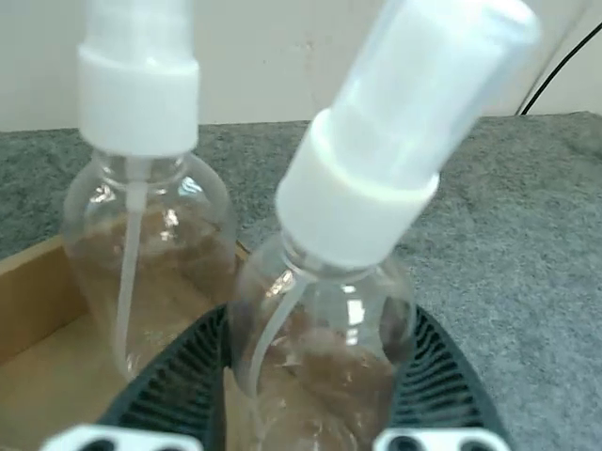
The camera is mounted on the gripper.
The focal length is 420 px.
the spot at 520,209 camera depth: 26.6 cm
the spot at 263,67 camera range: 26.9 cm
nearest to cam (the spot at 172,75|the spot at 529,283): the spot at 172,75
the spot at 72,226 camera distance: 10.0 cm
